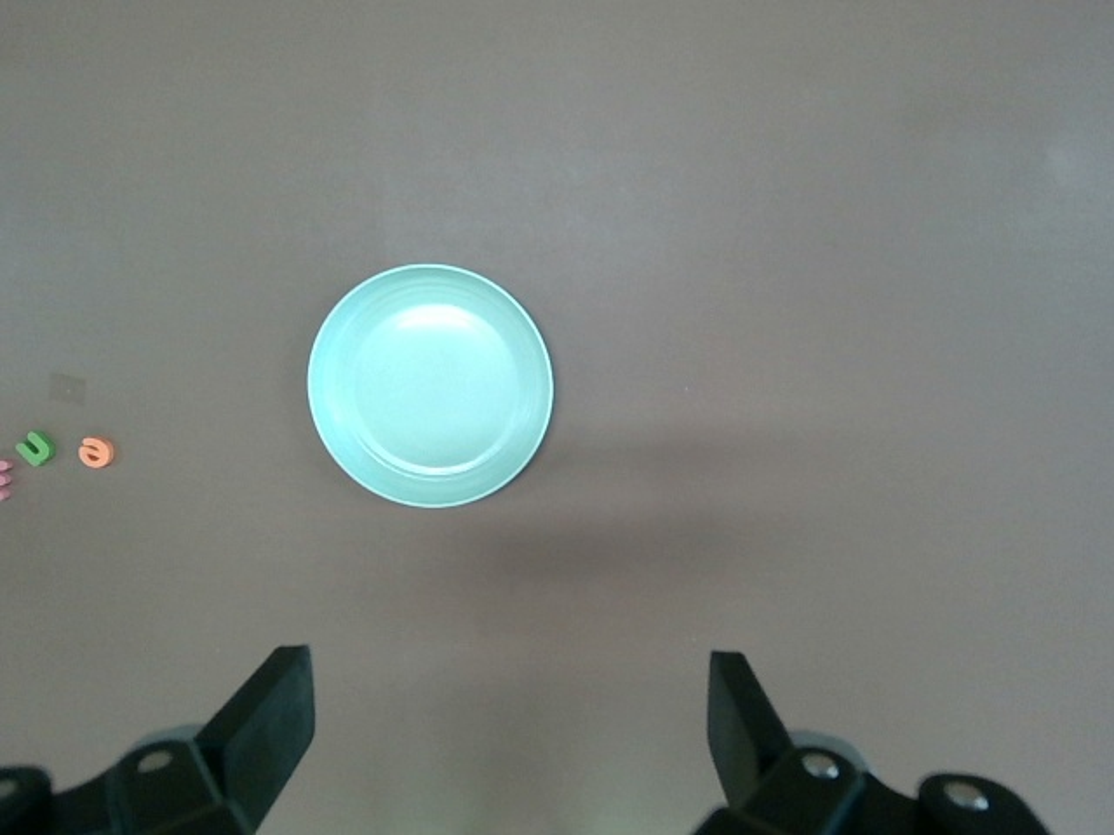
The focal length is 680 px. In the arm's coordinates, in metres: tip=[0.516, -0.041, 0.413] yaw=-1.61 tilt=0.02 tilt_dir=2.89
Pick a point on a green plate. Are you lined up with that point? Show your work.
Green plate: at (430, 388)
Where the gripper would land: (545, 429)
Gap right in the picture ≈ -0.096 m
Gap up in the picture ≈ 0.033 m
Picture right, in the arm's axes = (cos(yaw), sin(yaw)) = (cos(-1.61), sin(-1.61)) = (-0.039, -0.999)
Picture up, in the arm's axes = (-sin(yaw), cos(yaw)) = (0.999, -0.039)
Move = gap right × picture right + gap up × picture up = -0.096 × (-0.039, -0.999) + 0.033 × (0.999, -0.039) = (0.037, 0.095) m
Target = tip + move = (0.516, -0.041) + (0.037, 0.095) = (0.553, 0.054) m
Distance to move = √(0.037² + 0.095²) = 0.102 m
Lined up (within 0.02 m)? 0.102 ≥ 0.02, so no
